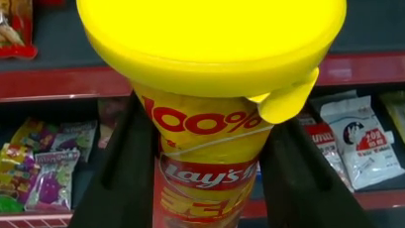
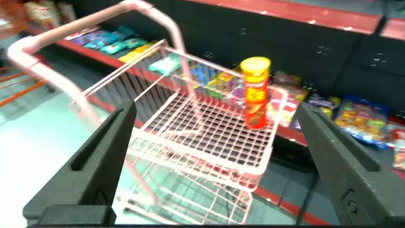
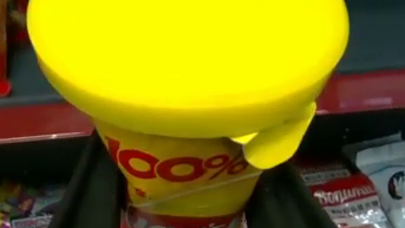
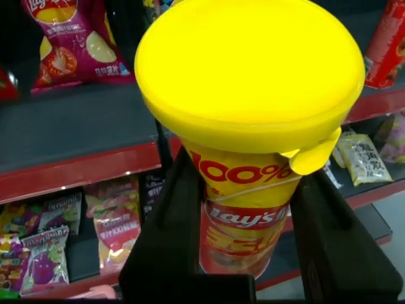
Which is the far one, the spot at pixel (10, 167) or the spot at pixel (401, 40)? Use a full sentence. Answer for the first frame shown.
Between the spot at pixel (10, 167) and the spot at pixel (401, 40), the more distant from the lens is the spot at pixel (10, 167).

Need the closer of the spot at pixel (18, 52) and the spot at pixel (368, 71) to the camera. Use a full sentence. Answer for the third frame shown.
Weighing the spot at pixel (18, 52) against the spot at pixel (368, 71) for camera distance, the nearer is the spot at pixel (368, 71).

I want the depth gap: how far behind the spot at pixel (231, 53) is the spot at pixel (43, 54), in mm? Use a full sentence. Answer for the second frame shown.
Along the viewing axis, the spot at pixel (43, 54) lies beyond the spot at pixel (231, 53) by 1062 millimeters.

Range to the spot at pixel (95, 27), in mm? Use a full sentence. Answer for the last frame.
The spot at pixel (95, 27) lies at roughly 479 millimeters from the camera.

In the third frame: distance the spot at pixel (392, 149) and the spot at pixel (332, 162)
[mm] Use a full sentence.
The real-world distance between the spot at pixel (392, 149) and the spot at pixel (332, 162) is approximately 117 millimeters.

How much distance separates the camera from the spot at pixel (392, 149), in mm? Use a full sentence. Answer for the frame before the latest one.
From where the picture was taken, the spot at pixel (392, 149) is about 844 millimeters away.

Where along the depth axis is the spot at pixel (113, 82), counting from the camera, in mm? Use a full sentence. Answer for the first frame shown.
From the lens, the spot at pixel (113, 82) is about 415 millimeters away.

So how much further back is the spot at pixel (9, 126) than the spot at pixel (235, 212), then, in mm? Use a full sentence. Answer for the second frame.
Relative to the camera, the spot at pixel (9, 126) is deeper than the spot at pixel (235, 212) by 544 millimeters.

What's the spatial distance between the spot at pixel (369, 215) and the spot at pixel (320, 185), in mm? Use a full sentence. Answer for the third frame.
The real-world distance between the spot at pixel (369, 215) and the spot at pixel (320, 185) is approximately 103 millimeters.

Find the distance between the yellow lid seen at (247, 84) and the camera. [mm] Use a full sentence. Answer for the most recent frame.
The camera's distance to the yellow lid seen at (247, 84) comes out to 66 millimeters.

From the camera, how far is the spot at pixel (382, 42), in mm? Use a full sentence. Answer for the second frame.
Along the camera's viewing axis, the spot at pixel (382, 42) is 707 millimeters out.

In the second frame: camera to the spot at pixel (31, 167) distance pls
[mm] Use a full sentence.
By my estimate, the spot at pixel (31, 167) is 1302 millimeters from the camera.

